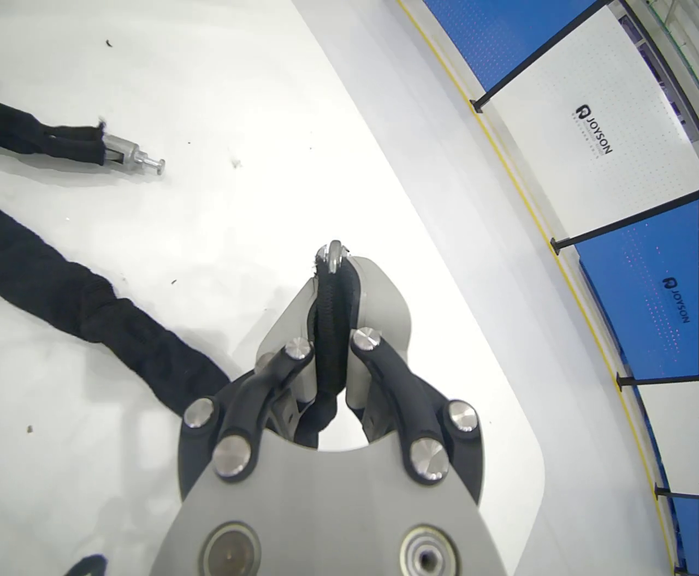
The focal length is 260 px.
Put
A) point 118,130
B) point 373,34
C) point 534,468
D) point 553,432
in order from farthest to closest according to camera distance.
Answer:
1. point 373,34
2. point 553,432
3. point 534,468
4. point 118,130

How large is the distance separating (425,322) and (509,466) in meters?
0.190

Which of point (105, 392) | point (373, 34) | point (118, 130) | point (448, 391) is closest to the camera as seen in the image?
point (105, 392)

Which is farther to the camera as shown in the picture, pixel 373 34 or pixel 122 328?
pixel 373 34

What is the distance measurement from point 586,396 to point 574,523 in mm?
841

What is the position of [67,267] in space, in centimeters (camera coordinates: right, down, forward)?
(-14.1, -0.7, 13.3)

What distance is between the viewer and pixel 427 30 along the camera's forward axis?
224.2cm

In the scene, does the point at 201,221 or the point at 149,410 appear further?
the point at 201,221

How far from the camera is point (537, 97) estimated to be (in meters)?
1.900

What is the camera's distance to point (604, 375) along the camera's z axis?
2.042m

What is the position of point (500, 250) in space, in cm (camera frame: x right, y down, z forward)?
(109.1, -20.1, 167.4)

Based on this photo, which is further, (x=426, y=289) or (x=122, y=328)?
(x=426, y=289)

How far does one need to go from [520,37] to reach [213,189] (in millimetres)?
2856

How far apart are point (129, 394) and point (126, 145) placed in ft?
0.482

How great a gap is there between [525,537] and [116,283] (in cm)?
44.5

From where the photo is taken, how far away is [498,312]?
145.2 cm

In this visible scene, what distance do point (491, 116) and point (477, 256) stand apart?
1593 mm

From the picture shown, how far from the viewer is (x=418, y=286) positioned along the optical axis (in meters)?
0.273

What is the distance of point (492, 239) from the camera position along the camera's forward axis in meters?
1.656

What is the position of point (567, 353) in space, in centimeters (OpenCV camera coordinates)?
(167.0, 51.9, 175.9)

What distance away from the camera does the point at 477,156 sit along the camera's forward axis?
6.332ft

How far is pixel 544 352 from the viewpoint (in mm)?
1601

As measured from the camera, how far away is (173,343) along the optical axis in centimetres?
14.3
